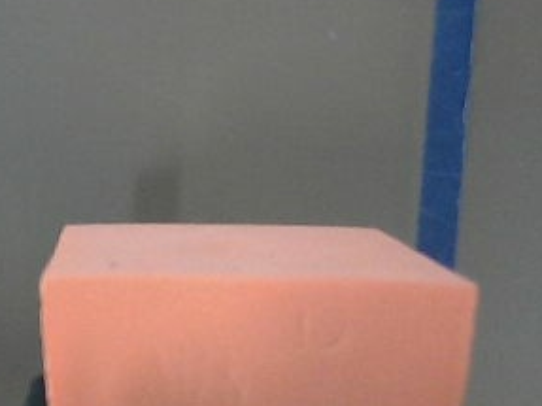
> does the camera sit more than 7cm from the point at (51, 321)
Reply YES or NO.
YES
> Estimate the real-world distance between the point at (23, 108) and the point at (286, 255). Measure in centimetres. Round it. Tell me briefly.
Roughly 9cm.
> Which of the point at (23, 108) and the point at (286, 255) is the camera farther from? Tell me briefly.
The point at (23, 108).
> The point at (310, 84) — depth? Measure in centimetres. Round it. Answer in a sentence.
The point at (310, 84) sits about 22cm away.
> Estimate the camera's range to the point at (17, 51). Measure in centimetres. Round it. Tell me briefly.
Roughly 21cm from the viewpoint.
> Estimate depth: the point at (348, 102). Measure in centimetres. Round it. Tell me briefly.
Depth: 22cm.
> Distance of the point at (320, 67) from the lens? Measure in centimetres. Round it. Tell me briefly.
Roughly 22cm.
